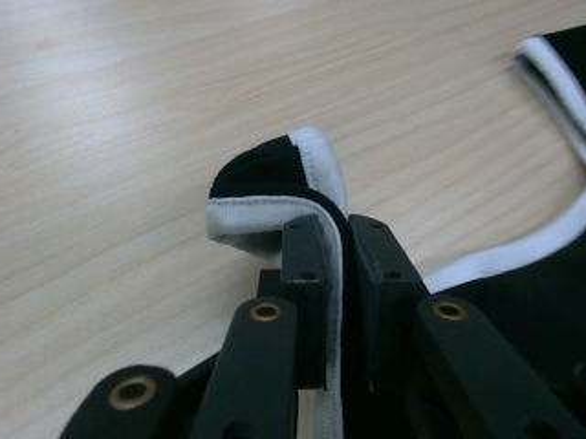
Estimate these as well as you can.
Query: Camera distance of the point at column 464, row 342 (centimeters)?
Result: I'd say 6.2 cm.
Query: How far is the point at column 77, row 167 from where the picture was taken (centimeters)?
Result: The point at column 77, row 167 sits about 18.4 cm away.
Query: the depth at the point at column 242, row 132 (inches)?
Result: 7.9 in.
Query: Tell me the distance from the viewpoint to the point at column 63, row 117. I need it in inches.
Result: Somewhere near 7.9 in.
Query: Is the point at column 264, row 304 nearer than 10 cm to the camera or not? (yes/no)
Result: Yes.
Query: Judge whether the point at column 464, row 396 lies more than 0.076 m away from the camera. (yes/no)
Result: No.
